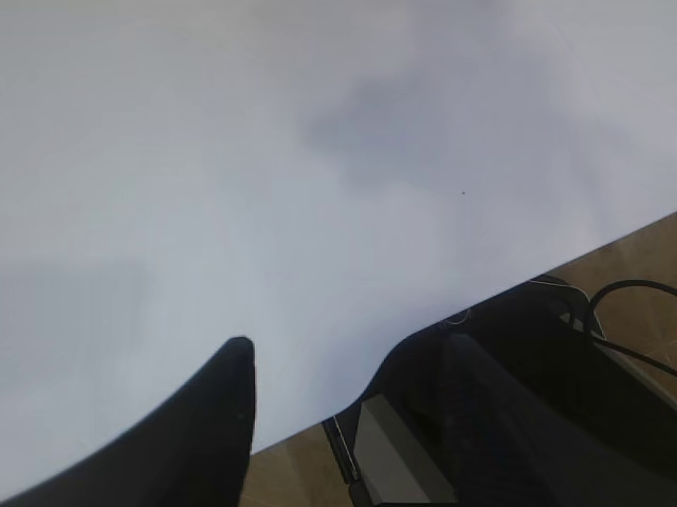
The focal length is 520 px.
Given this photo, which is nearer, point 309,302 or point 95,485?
point 95,485

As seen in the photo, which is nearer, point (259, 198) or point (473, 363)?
point (473, 363)

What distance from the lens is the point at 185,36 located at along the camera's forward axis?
33.0 cm

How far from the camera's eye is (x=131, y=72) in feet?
1.07

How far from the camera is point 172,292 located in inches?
12.51

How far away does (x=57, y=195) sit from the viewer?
1.035 feet

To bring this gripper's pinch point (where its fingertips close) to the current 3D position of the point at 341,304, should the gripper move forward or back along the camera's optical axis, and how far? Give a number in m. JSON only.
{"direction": "forward", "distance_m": 0.207}

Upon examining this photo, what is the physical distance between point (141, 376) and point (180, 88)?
178 millimetres

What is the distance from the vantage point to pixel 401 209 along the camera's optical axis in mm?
335

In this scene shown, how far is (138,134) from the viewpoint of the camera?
32.3 cm

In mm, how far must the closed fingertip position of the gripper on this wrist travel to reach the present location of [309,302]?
206

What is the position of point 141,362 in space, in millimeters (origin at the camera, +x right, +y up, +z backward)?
(-118, -76, -313)

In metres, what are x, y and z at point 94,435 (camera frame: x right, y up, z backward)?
(-0.143, -0.117, -0.308)

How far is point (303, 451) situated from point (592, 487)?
42.40 inches

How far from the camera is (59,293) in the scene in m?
0.31

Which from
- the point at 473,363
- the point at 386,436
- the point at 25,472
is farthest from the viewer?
the point at 386,436

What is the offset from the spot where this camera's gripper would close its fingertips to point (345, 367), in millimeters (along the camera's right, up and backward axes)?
(1, -50, -204)

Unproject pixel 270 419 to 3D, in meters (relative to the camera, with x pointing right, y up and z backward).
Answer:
(-0.042, -0.112, -0.318)

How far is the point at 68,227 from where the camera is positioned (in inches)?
12.39

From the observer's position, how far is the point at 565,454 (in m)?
0.07

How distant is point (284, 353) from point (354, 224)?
9.2 centimetres

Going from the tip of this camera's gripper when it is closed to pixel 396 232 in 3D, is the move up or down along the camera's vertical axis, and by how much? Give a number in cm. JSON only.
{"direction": "up", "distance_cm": 3.4}

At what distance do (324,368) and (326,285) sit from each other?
0.05 meters

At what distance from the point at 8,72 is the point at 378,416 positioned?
56.7 centimetres

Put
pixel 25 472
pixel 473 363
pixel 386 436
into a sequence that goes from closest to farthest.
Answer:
pixel 473 363 < pixel 25 472 < pixel 386 436

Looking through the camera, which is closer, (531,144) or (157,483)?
(157,483)

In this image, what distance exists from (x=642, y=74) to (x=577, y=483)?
1.216 ft
